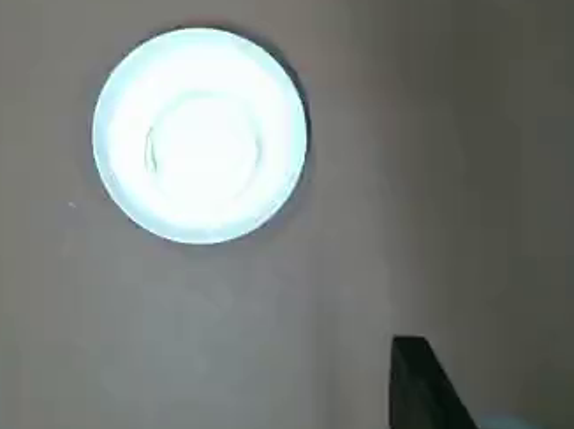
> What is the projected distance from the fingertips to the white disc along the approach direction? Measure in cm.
approx. 44.8 cm
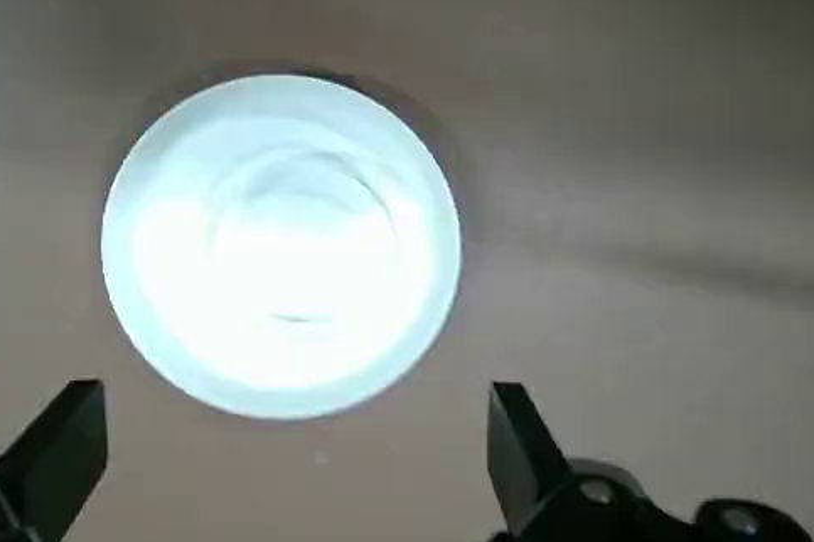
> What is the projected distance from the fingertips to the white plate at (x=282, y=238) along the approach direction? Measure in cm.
approx. 19.6 cm
